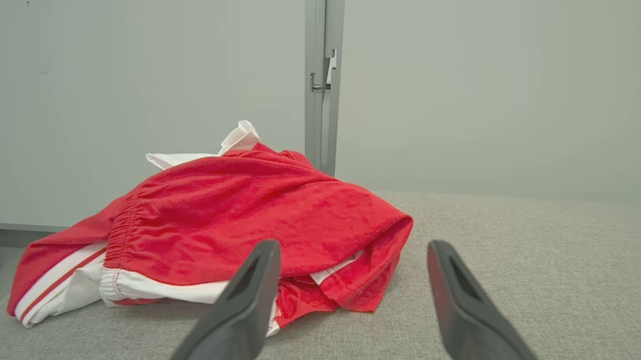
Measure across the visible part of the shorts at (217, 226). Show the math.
Real span ≈ 25.7 cm
Opposite edges: (79, 221), (409, 234)
Span in the image = √((409 − 79)² + (234 − 221)²) = 330 px
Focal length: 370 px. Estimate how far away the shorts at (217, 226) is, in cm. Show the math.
Distance from the camera = focal length × real span / span in the image = 370 × 25.7 / 330 = 28.8 cm
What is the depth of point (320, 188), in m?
0.30
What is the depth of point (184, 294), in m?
0.24
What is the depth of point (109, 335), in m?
0.25
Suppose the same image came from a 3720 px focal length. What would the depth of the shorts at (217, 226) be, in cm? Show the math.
Distance from the camera = focal length × real span / span in the image = 3720 × 25.7 / 330 = 289.7 cm
